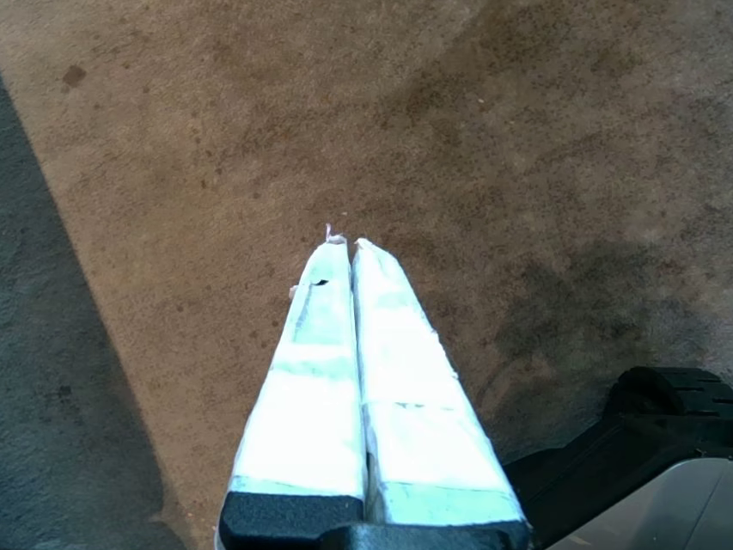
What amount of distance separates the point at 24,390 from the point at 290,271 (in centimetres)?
31.6

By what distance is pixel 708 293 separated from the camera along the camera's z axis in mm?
612

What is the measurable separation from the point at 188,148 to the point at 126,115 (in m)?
0.070

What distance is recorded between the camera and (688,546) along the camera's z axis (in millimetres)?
375

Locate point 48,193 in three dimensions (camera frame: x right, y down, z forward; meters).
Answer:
(-0.327, -0.084, 0.538)

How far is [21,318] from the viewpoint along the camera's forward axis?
548 mm

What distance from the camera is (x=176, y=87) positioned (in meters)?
0.540

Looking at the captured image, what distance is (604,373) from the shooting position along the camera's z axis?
2.007 feet

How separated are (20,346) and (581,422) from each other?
601mm

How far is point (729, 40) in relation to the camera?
58.6cm

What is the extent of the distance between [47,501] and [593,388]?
60.2 centimetres

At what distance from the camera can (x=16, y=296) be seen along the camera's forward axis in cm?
54.5

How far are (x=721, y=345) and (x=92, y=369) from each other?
0.657 meters

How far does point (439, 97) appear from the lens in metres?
0.566

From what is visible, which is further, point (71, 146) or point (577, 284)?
point (577, 284)

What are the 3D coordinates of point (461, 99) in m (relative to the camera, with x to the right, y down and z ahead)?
(0.092, -0.173, 0.568)

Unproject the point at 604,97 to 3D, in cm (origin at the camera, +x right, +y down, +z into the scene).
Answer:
(23.1, -17.4, 58.1)

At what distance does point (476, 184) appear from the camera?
57.9cm

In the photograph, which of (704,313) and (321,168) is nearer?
(321,168)

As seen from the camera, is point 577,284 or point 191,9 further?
point 577,284

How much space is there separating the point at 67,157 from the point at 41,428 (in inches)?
11.49
